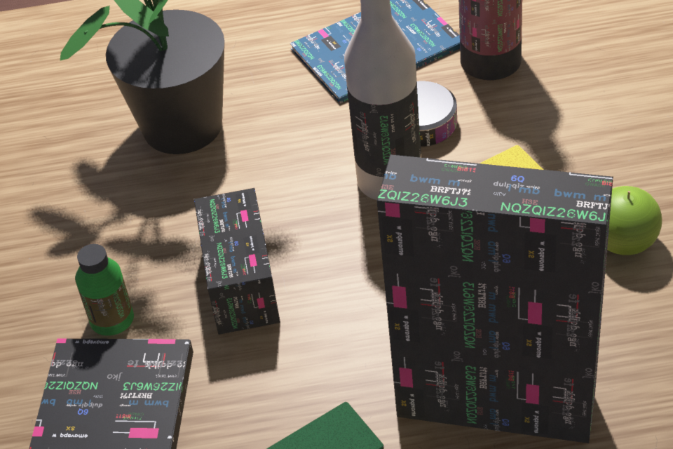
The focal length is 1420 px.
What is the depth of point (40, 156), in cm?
172.6
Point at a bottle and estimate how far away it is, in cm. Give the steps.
Position in the image: (103, 291)
Endpoints: (80, 296), (124, 282)
Apparent size = √((124 - 80)² + (296 - 282)²) = 46 px
Physical size ≈ 4.8 cm
Distance from the camera = focal length · physical size / apparent size = 1420 · 4.8 / 46 = 148.2 cm
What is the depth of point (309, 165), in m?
1.68
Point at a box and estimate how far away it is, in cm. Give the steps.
Position in the image: (494, 293)
Endpoints: (384, 288), (601, 310)
Apparent size = √((601 - 384)² + (310 - 288)²) = 218 px
Physical size ≈ 19.2 cm
Distance from the camera = focal length · physical size / apparent size = 1420 · 19.2 / 218 = 125.1 cm
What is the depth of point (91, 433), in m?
1.42
